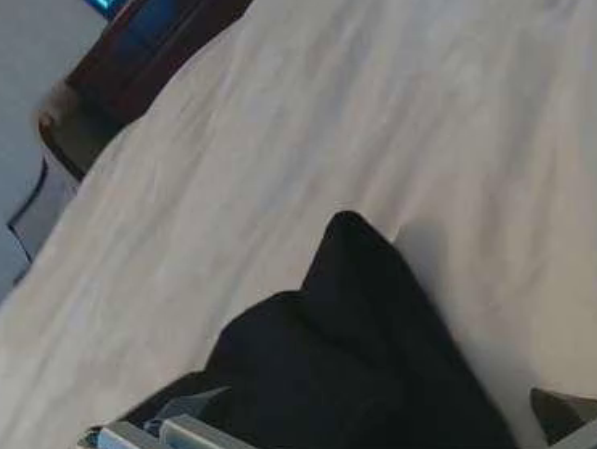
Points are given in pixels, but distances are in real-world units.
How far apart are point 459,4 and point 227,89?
503mm

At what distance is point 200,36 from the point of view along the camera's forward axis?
116.86 inches

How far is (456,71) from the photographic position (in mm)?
353

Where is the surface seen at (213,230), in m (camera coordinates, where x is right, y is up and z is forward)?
(-0.064, -0.005, 0.494)

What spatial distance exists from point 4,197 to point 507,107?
13.266 ft

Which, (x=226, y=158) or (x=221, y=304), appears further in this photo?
(x=226, y=158)

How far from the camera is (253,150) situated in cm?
53.6

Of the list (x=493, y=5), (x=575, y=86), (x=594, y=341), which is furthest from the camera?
(x=493, y=5)

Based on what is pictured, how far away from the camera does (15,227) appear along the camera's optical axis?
389.3cm

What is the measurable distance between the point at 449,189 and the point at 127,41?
2.936 meters

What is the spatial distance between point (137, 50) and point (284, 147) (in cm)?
269.9

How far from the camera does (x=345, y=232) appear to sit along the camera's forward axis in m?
0.279

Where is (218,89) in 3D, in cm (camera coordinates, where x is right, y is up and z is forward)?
(-11.5, 19.6, 94.2)

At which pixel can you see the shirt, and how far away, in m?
[353,338], 0.247 m

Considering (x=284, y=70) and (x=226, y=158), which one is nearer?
(x=226, y=158)

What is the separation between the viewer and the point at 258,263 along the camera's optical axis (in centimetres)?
40.1

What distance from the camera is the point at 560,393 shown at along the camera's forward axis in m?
0.171

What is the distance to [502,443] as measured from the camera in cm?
18.1
